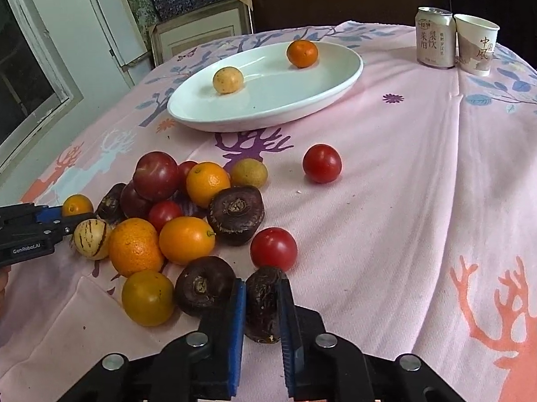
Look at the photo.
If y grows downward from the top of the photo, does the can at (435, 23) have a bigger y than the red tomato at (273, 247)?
No
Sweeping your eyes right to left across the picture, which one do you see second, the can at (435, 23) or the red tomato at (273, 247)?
The red tomato
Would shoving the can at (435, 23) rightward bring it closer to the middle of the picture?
No
